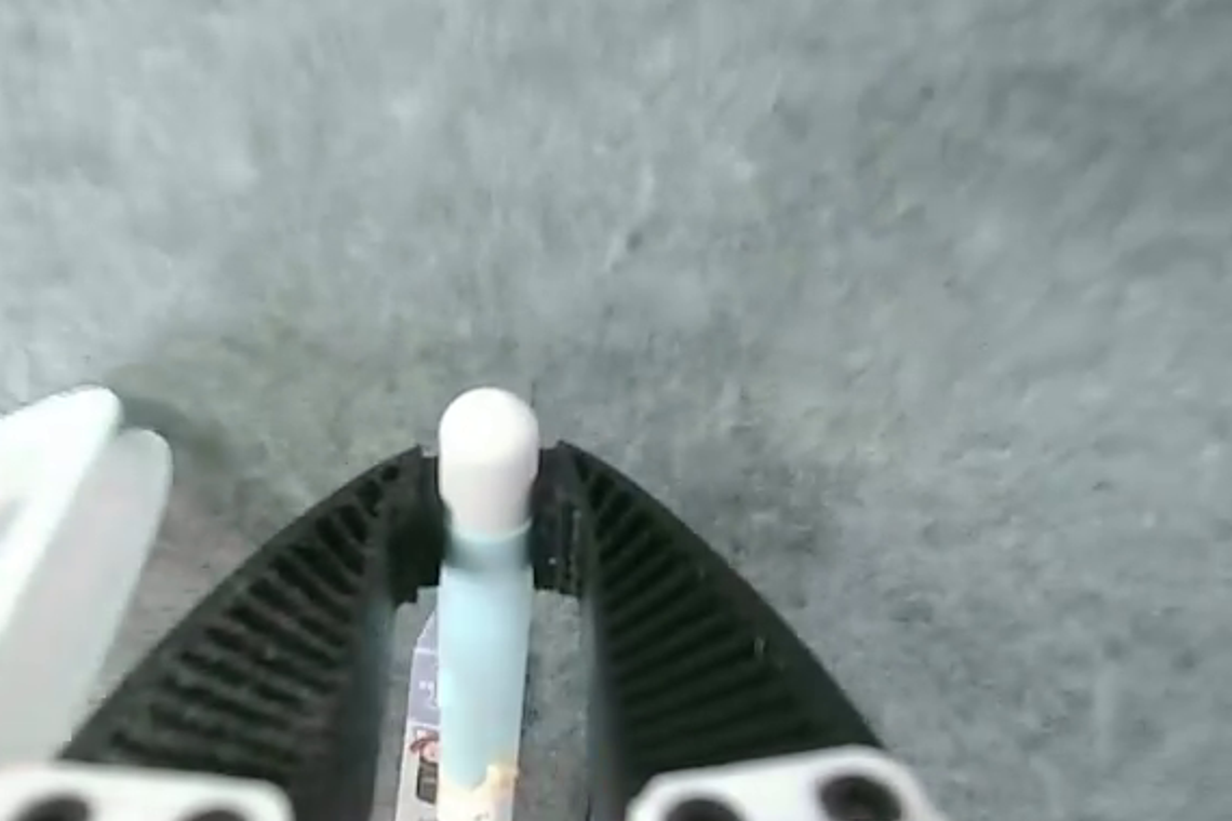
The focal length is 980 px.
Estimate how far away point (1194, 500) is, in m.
0.18
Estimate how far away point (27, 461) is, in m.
0.20
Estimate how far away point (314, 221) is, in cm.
18.6
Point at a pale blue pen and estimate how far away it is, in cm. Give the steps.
Position in the image: (478, 642)
Edge pixels: (437, 633), (528, 634)
Span in pixels = √((528 − 437)² + (634 − 633)²) = 91 px
Actual span ≈ 1.3 cm
Depth = focal length × actual span / span in pixels = 980 × 1.3 / 91 = 14.0 cm
